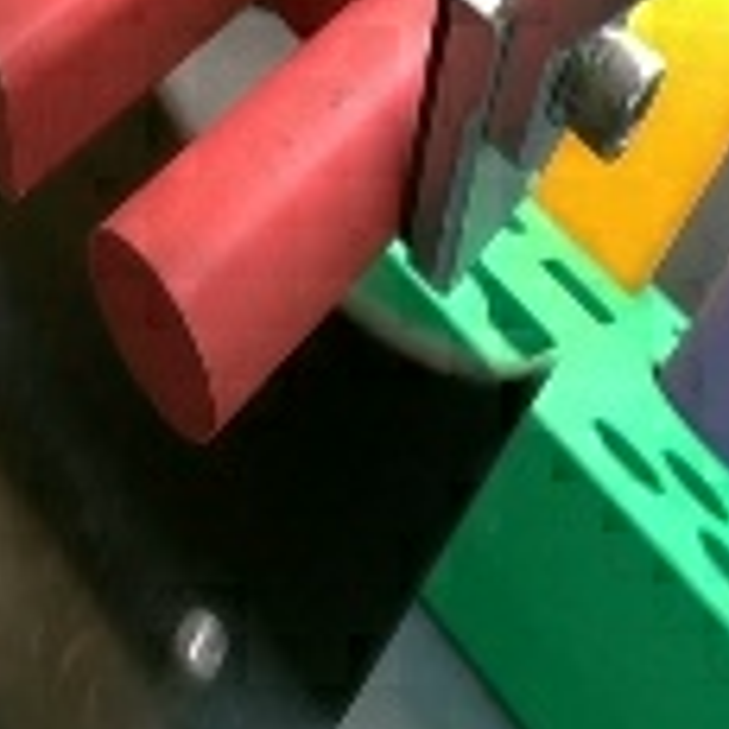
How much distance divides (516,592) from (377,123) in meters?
0.148

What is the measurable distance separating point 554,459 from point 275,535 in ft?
0.259

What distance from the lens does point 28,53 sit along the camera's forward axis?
0.393ft

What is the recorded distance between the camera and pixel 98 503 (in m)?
0.195

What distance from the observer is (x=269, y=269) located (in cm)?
11.7

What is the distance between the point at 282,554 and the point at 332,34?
0.309 ft

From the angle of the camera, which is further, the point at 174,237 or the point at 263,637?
the point at 263,637

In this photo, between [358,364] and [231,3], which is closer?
[231,3]

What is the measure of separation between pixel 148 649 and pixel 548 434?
0.110m

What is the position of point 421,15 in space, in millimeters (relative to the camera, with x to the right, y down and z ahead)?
(8, -35, 132)

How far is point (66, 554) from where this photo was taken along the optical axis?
18.0cm

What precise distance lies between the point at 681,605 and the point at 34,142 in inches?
6.71

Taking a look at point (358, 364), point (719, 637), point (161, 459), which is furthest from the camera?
point (719, 637)

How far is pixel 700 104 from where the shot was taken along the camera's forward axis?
0.391 metres

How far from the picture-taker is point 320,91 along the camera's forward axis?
12.4 centimetres

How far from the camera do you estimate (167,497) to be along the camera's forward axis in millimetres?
210

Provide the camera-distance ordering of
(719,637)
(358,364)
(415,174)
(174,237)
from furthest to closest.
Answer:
(719,637), (358,364), (415,174), (174,237)

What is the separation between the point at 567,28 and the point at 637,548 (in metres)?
0.148

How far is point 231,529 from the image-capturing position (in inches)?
8.07

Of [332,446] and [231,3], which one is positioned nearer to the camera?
[231,3]

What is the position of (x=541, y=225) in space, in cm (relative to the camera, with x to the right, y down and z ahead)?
(6.9, -4.2, 40.0)

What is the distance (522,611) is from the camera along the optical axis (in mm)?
254

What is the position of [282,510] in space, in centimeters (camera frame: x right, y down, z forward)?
(-1.7, 2.1, 20.0)
